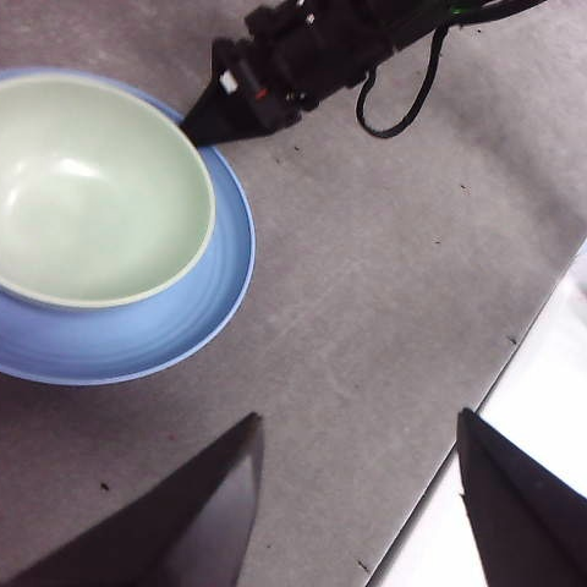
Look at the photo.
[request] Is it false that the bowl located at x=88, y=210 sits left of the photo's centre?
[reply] no
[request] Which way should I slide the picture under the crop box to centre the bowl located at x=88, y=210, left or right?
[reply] right
